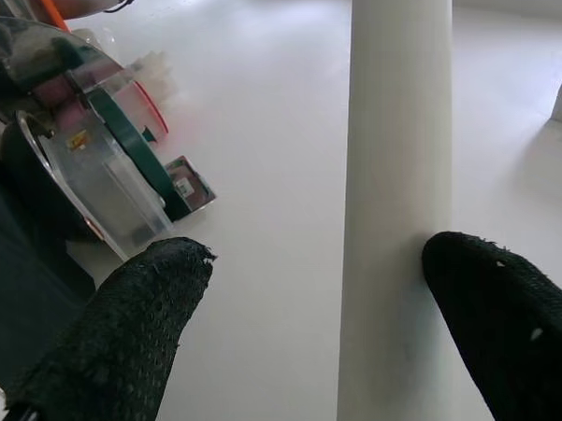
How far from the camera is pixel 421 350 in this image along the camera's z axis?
9.6 centimetres

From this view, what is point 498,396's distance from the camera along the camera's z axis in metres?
0.068

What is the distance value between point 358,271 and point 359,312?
0.011 m

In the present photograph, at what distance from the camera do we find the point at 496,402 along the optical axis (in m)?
0.069

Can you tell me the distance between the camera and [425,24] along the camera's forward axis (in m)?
0.107

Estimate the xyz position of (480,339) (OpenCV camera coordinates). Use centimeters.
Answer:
(4.0, 2.6, 7.5)

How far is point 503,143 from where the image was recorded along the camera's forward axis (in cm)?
86.9

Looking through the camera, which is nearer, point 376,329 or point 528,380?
point 528,380

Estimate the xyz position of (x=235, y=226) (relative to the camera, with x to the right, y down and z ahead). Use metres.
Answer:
(-0.102, 0.036, 0.849)

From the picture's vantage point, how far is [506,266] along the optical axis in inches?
2.93

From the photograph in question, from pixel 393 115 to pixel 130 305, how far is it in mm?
81

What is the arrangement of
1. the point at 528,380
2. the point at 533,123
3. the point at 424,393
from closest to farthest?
the point at 528,380 → the point at 424,393 → the point at 533,123

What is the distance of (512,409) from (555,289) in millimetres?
23

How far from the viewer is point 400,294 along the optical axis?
0.323 feet

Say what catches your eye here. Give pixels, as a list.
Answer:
- pale floor [264,104]
- clear plastic lidded container [93,169]

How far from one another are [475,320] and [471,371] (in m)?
0.010

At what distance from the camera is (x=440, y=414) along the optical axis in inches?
3.66
